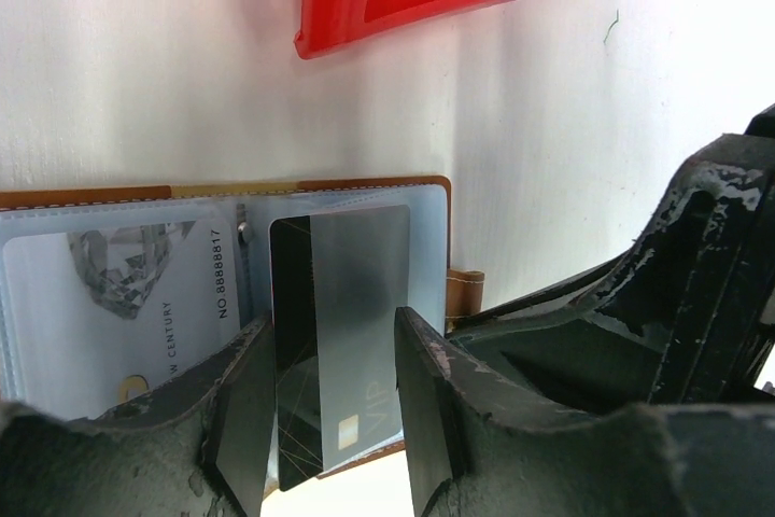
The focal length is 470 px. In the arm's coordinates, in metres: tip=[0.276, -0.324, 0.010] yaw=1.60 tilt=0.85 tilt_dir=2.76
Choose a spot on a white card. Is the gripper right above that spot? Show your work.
White card: at (121, 295)
Going straight down, the gripper lands at: (336, 318)
Gap right in the picture ≈ -0.062 m
Gap up in the picture ≈ 0.017 m
Picture right, in the arm's axes = (cos(yaw), sin(yaw)) = (cos(1.60), sin(1.60)) = (-0.029, 1.000)
Picture up, in the arm's axes = (-sin(yaw), cos(yaw)) = (-1.000, -0.029)
Move = gap right · picture right + gap up · picture up = -0.062 · (-0.029, 1.000) + 0.017 · (-1.000, -0.029) = (-0.015, -0.062) m
Target = tip + move = (0.276, -0.324) + (-0.015, -0.062) = (0.261, -0.386) m
Distance to move = √((-0.015)² + (-0.062)²) = 0.064 m
Lined up (within 0.02 m)? 0.064 ≥ 0.02, so no
